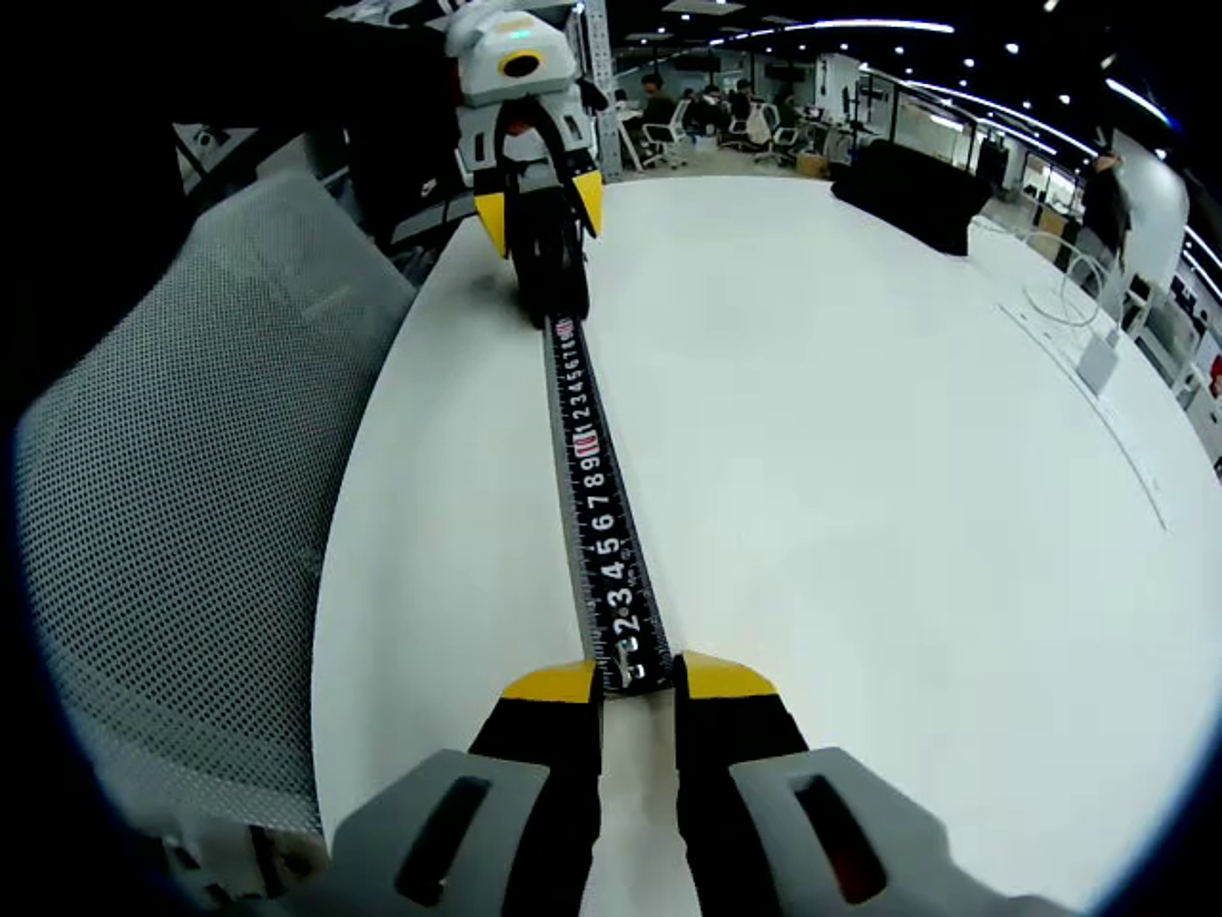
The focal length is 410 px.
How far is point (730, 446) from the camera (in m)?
0.176
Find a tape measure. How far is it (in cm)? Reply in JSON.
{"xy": [625, 635], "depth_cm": 12.4}
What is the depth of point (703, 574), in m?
0.142
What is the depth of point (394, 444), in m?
0.203
